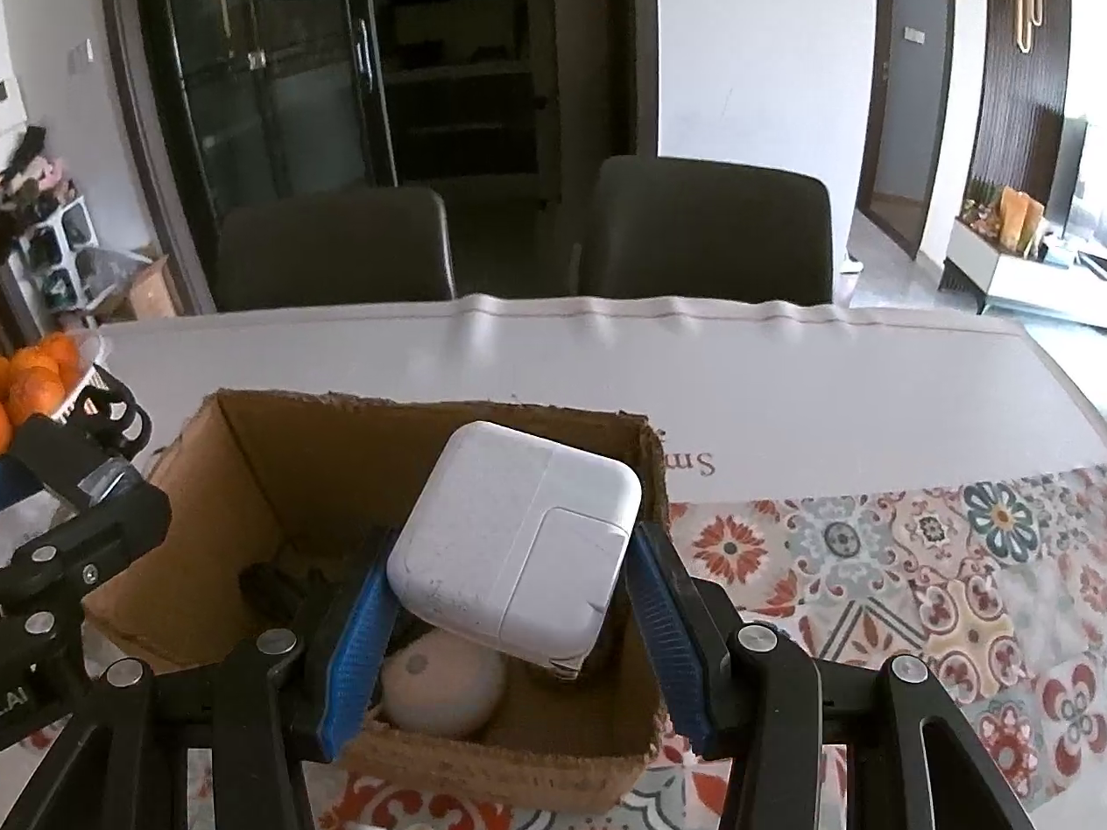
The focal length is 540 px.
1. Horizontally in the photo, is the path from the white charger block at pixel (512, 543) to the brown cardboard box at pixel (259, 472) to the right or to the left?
left
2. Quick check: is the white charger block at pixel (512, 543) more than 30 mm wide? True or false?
true
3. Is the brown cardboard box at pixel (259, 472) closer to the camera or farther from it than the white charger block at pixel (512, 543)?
farther
